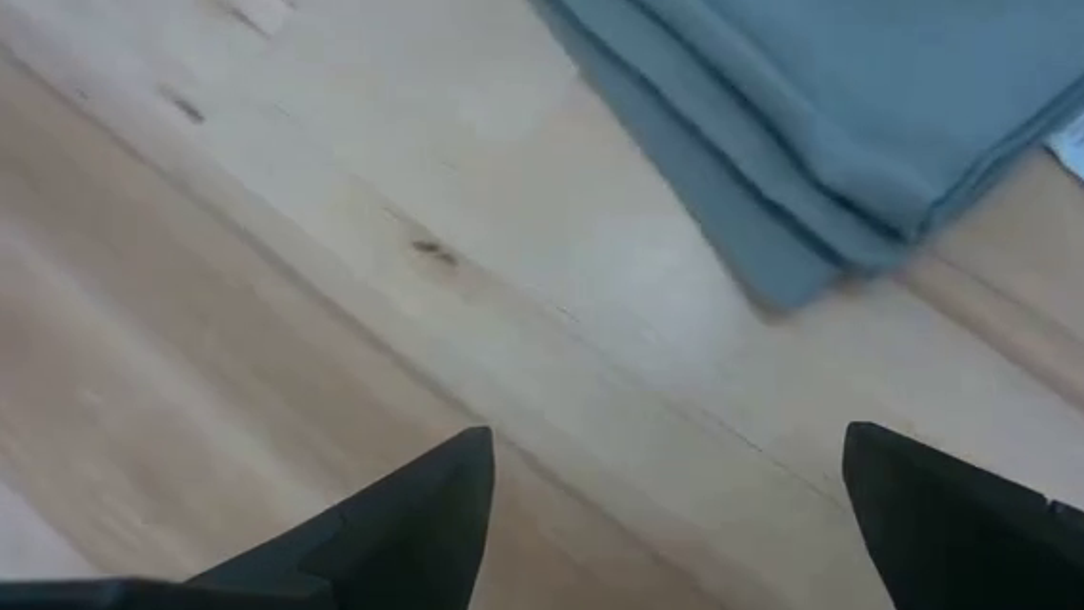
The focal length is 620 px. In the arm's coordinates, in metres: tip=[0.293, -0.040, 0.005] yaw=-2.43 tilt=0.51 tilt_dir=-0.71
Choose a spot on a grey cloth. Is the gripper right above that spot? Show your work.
Grey cloth: pixel (831, 115)
Going straight down, the gripper lands at: (672, 443)
Gap right in the picture ≈ 0.033 m
Gap up in the picture ≈ 0.066 m
Picture right, in the arm's axes = (cos(yaw), sin(yaw)) = (cos(-2.43), sin(-2.43)) = (-0.757, -0.653)
Picture up, in the arm's axes = (-sin(yaw), cos(yaw)) = (0.653, -0.757)
Move = gap right · picture right + gap up · picture up = 0.033 · (-0.757, -0.653) + 0.066 · (0.653, -0.757) = (0.018, -0.072) m
Target = tip + move = (0.293, -0.040) + (0.018, -0.072) = (0.311, -0.112) m
Length of the move = √(0.018² + (-0.072)²) = 0.074 m
Lined up (within 0.02 m)? 0.074 ≥ 0.02, so no
